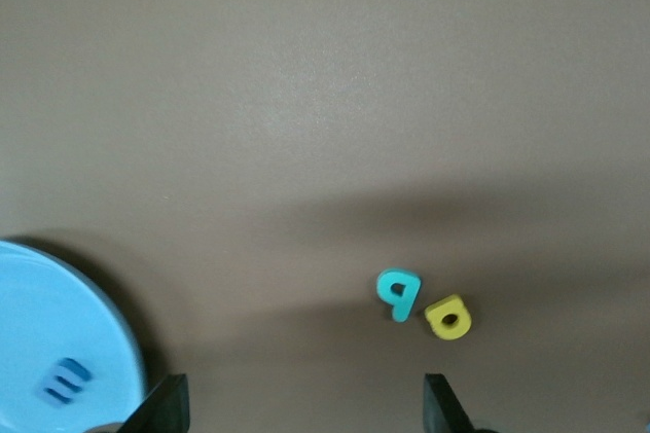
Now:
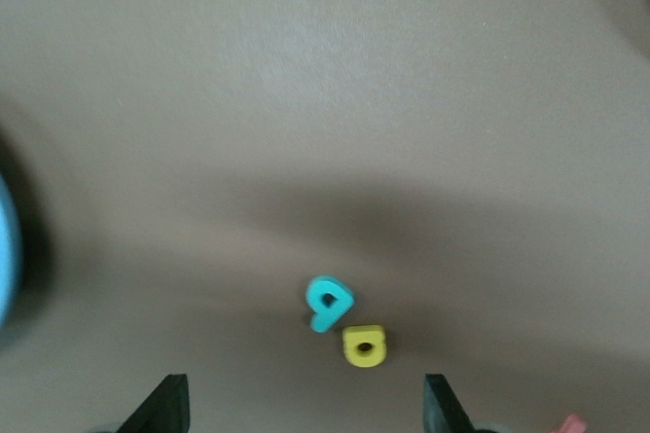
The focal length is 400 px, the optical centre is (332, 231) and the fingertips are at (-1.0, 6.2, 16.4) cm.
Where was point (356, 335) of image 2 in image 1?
[437, 311]
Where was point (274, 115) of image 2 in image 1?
[286, 152]
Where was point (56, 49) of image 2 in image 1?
[107, 179]
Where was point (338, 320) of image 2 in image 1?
[414, 304]
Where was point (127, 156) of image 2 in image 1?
[187, 237]
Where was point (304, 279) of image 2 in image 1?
[371, 278]
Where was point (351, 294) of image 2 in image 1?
[416, 276]
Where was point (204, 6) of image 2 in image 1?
[199, 94]
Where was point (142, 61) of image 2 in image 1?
[170, 158]
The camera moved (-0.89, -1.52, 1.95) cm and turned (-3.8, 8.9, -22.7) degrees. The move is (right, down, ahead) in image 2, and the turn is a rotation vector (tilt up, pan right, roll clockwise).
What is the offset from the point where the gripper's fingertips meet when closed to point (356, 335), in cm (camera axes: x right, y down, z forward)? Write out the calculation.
In image 1: (437, 311)
Lens distortion: small
Corrected for the turn = (437, 311) rotated by (3.8, -8.9, 22.7) degrees = (341, 304)
Disparity in y = 304 - 335 = -31 px
Pixels from centre = 304 - 231 = 73 px
Depth = (focal length * move down - pixels from centre * move ahead) / disparity = (400 * (-1.52) - 73 * 1.95) / (-31) = (-608 - 142.35) / (-31) = -750.35 / (-31) = 24.2 cm
Right of the camera = (x - centre x) * depth / focal length = (356 - 332) * 24.2 / 400 = 1.5 cm
Down from the camera = (y - centre y) * depth / focal length = (335 - 231) * 24.2 / 400 = 6.3 cm
Offset = (right, down, depth) - fingertips = (1.5, 6.3, 24.2) - (-1.0, 6.2, 16.4) = (2.5, 0.1, 7.8) cm
Between the fingers? no
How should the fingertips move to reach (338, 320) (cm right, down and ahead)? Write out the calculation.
In image 1: (414, 304)
Lens distortion: small
Corrected for the turn = (414, 304) rotated by (3.8, -8.9, 22.7) degrees = (323, 290)
Disparity in y = 290 - 320 = -30 px
Pixels from centre = 290 - 231 = 59 px
Depth = (focal length * move down - pixels from centre * move ahead) / disparity = (400 * (-1.52) - 59 * 1.95) / (-30) = (-608 - 115.05) / (-30) = -723.05 / (-30) = 24.1 cm
Right of the camera = (x - centre x) * depth / focal length = (338 - 332) * 24.1 / 400 = 0.4 cm
Down from the camera = (y - centre y) * depth / focal length = (320 - 231) * 24.1 / 400 = 5.4 cm
Offset = (right, down, depth) - fingertips = (0.4, 5.4, 24.1) - (-1.0, 6.2, 16.4) = (1.4, -0.8, 7.7) cm
Between the fingers? no
